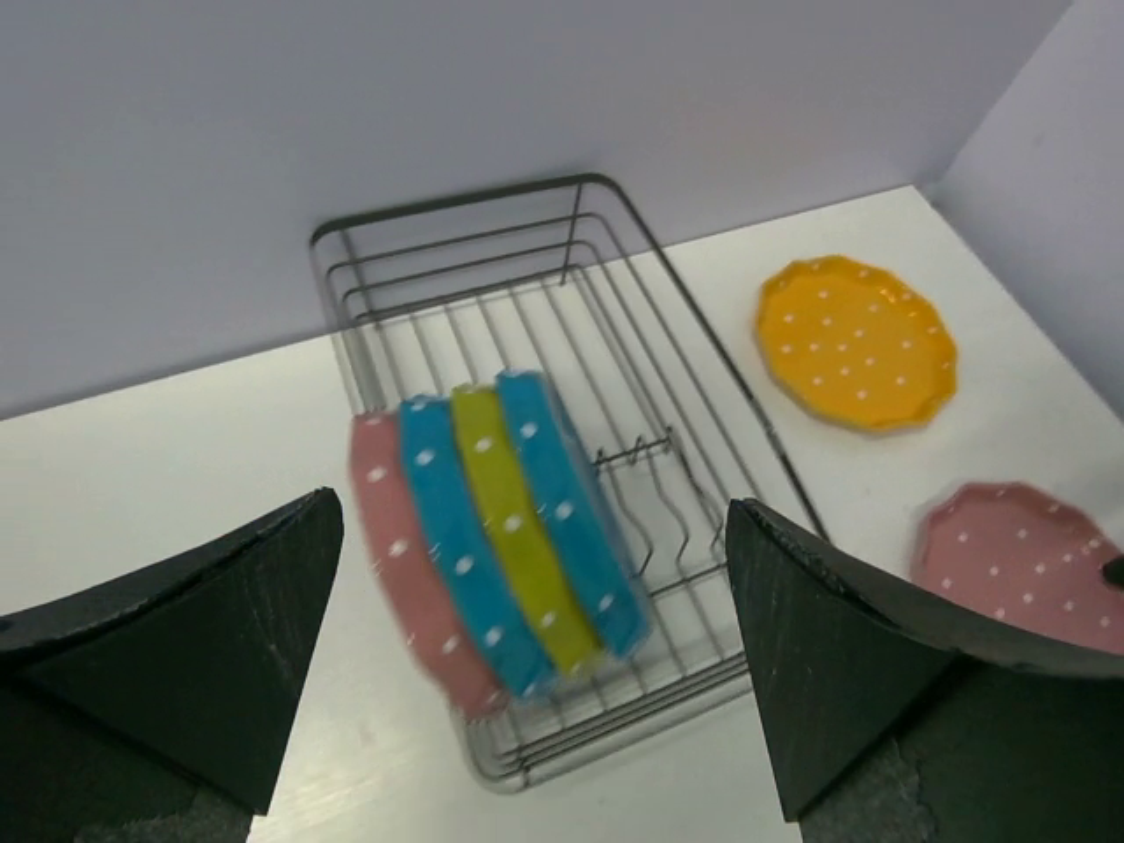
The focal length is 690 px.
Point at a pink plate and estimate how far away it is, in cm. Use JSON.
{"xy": [411, 583], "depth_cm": 32.1}
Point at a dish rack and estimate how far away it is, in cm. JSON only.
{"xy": [450, 290], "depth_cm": 60.3}
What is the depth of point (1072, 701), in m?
0.049
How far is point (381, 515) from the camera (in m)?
0.329
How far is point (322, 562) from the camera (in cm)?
13.9
